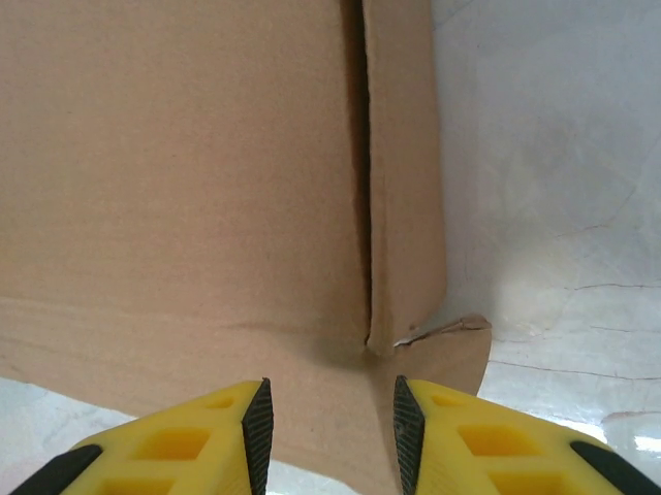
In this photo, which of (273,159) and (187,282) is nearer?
(273,159)

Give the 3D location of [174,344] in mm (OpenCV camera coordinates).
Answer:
(-50, 32, 134)

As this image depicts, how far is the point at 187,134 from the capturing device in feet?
0.348

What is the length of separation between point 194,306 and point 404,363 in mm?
64

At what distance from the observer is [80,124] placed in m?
0.126

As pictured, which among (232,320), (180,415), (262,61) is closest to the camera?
(180,415)

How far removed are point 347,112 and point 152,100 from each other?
0.190ft

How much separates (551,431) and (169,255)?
104mm

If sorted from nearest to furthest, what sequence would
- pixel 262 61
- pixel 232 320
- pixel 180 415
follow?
1. pixel 180 415
2. pixel 262 61
3. pixel 232 320

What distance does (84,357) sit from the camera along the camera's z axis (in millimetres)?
168

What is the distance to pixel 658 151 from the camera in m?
0.101

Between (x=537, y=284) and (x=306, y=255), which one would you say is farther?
(x=537, y=284)

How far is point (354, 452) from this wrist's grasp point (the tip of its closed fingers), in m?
0.031

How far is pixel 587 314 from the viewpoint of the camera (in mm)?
116

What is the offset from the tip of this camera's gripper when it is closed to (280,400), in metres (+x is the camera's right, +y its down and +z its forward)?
(-0.015, 0.010, 0.027)

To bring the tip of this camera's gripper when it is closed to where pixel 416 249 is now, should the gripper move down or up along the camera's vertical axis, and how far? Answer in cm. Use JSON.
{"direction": "up", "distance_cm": 3.5}

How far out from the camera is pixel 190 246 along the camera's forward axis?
4.57 inches

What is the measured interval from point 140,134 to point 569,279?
5.10 inches

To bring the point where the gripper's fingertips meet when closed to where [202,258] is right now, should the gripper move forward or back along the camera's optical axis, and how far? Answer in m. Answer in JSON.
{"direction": "forward", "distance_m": 0.022}

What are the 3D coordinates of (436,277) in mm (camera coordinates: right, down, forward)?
(33, 9, 121)

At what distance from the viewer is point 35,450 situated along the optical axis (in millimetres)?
326

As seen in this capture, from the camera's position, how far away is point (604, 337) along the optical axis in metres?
0.115

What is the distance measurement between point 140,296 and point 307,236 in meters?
0.071

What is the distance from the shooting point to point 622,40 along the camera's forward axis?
0.329 feet

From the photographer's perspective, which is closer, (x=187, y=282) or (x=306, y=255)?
(x=306, y=255)

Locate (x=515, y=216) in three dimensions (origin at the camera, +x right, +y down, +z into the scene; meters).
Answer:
(0.056, -0.010, 0.120)

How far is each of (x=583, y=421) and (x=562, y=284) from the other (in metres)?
0.043
